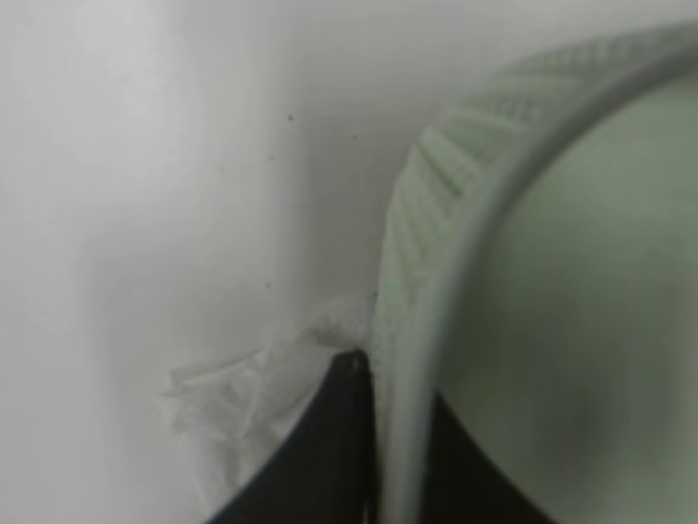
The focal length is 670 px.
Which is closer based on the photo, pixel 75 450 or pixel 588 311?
pixel 588 311

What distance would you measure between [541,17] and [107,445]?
165mm

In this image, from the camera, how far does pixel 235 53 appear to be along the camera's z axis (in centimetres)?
16.4

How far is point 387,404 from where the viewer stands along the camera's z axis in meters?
0.10

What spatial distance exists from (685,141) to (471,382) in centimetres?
7.9

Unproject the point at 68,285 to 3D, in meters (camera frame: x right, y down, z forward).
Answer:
(-0.073, 0.006, 0.178)

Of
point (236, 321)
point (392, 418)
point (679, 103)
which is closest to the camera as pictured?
point (392, 418)

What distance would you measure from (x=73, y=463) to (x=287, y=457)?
13.3 centimetres

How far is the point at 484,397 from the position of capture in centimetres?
17.0

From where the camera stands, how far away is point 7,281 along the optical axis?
176mm

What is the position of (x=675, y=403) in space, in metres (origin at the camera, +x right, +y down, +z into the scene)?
(0.086, 0.037, 0.179)

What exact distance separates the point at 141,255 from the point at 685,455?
155 mm

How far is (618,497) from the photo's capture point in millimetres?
183

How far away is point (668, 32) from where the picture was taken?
0.562ft

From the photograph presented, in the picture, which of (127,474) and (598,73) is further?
(127,474)

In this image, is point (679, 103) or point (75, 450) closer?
point (679, 103)

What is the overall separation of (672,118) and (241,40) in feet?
0.35

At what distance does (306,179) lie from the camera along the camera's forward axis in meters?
0.18

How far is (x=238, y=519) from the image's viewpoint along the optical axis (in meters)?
0.07

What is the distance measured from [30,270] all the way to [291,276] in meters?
0.07

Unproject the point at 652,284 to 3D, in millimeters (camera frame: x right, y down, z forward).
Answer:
(77, 6, 169)

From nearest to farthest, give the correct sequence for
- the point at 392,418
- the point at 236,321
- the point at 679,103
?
1. the point at 392,418
2. the point at 679,103
3. the point at 236,321

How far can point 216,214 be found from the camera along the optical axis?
0.18m
